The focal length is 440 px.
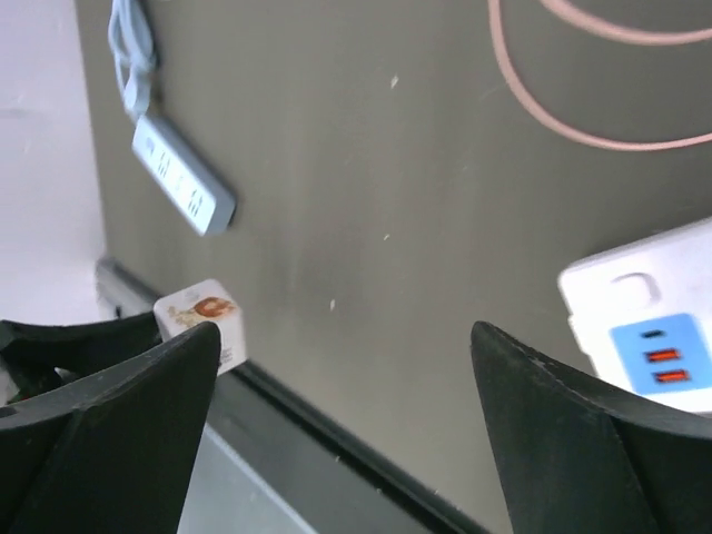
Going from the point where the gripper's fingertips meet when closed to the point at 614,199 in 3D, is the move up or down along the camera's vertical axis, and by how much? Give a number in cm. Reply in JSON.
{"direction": "up", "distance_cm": 5.6}

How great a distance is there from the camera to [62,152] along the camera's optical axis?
2.337 ft

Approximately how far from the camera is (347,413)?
40.2cm

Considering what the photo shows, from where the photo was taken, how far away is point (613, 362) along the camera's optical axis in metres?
0.208

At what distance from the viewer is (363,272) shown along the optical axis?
1.140 feet

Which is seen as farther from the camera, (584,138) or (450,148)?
(450,148)

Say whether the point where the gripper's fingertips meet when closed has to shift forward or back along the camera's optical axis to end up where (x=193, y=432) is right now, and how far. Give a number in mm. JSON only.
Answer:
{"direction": "back", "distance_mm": 27}

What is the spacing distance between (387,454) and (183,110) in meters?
0.412

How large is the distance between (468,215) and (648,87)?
11.1cm

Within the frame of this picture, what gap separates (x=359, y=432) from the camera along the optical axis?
15.56 inches

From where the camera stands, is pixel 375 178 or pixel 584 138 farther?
pixel 375 178

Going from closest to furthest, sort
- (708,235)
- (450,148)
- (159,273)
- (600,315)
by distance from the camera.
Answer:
(708,235)
(600,315)
(450,148)
(159,273)

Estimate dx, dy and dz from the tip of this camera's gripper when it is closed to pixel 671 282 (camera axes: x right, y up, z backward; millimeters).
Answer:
(139, 15, -36)

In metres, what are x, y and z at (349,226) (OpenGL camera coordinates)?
(-0.005, 0.035, -0.346)

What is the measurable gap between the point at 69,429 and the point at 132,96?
1.666ft

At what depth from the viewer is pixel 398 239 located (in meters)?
0.316

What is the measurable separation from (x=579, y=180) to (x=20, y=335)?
0.351 metres

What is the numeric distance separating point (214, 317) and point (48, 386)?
0.113 meters

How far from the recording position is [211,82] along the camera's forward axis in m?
0.428

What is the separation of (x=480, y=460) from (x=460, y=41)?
0.278m

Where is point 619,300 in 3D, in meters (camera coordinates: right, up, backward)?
(0.122, -0.014, -0.201)

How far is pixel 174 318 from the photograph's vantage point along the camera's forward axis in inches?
13.14

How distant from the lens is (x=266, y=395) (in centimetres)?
49.9

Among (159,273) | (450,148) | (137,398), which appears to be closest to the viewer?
(137,398)

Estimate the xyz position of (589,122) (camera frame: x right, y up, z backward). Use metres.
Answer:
(0.118, 0.075, -0.218)

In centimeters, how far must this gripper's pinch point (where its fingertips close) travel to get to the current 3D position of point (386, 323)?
19.7
